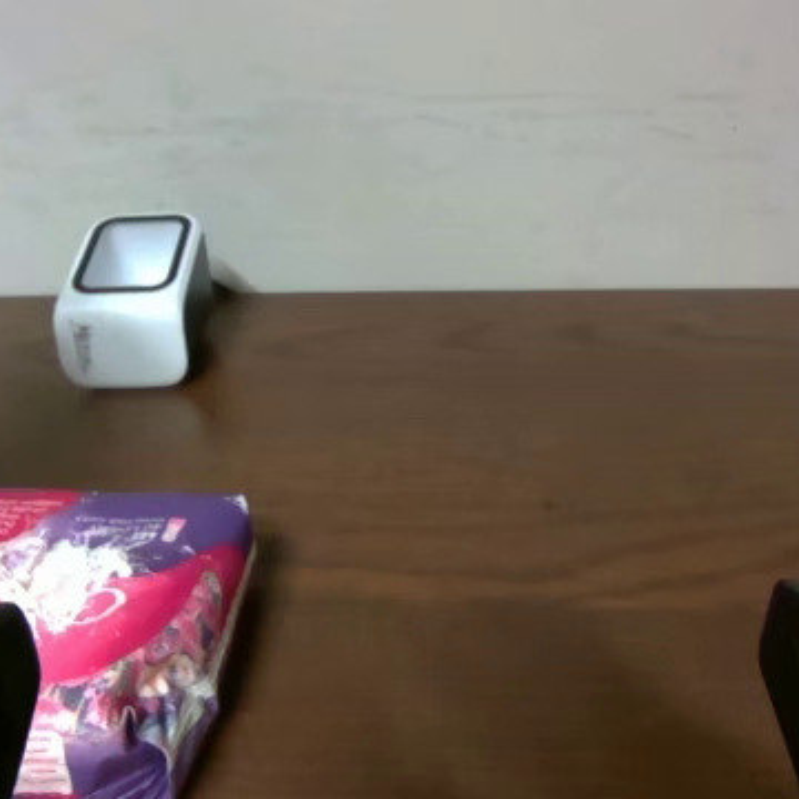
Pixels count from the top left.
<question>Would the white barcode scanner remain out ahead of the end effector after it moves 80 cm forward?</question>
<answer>No</answer>
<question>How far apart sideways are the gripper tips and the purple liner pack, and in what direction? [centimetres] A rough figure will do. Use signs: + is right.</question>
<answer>-10</answer>
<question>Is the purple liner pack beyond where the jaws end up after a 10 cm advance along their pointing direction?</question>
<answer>Yes</answer>
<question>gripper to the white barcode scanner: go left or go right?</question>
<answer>left</answer>
